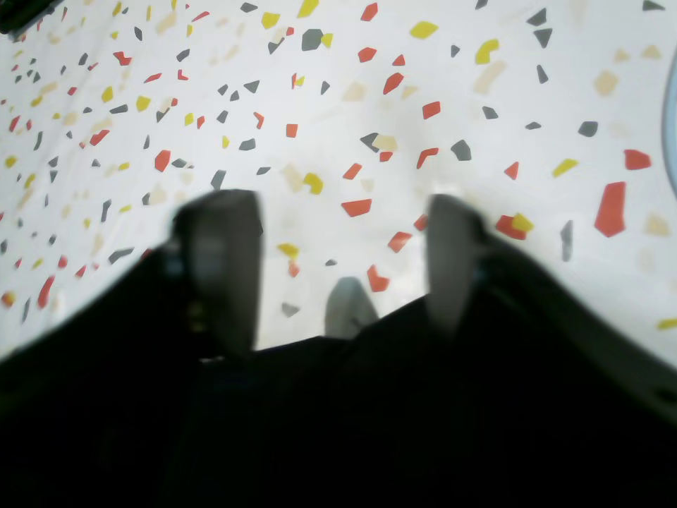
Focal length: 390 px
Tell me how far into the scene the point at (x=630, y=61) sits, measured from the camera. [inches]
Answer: approx. 6 in
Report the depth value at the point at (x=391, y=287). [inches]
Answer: approx. 7 in
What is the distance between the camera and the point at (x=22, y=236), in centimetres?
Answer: approx. 27 cm
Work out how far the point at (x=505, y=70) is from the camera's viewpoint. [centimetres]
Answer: approx. 17 cm
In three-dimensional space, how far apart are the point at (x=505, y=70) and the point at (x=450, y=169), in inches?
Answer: approx. 2 in
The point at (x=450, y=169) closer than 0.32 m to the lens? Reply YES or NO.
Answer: YES
